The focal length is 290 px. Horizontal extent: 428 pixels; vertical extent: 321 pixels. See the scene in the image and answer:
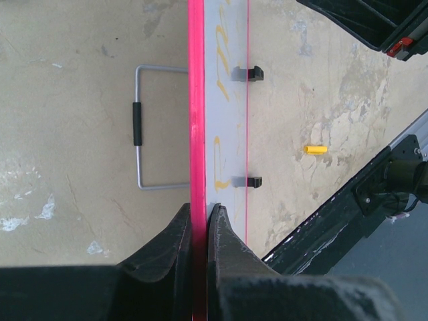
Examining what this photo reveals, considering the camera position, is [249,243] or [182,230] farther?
[249,243]

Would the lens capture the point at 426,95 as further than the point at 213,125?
Yes

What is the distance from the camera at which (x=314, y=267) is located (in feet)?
1.641

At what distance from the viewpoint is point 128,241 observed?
365mm

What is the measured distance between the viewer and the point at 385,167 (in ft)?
1.783

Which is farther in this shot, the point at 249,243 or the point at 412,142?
the point at 412,142

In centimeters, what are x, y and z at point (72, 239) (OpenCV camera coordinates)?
(-16.6, 9.3, 33.7)

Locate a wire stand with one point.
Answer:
(137, 124)

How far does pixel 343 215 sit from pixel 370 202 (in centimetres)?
6.8

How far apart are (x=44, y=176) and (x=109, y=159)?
70 mm

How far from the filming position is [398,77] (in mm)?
557

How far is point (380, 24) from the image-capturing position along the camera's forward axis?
0.214 meters

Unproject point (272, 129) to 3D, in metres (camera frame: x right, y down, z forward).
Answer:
(0.090, -0.048, 0.442)

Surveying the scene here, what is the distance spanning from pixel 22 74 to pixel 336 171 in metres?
0.480

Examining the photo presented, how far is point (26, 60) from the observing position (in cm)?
30.2

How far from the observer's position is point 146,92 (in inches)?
14.04

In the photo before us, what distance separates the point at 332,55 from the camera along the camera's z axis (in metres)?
0.479

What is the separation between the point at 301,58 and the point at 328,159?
0.177 m
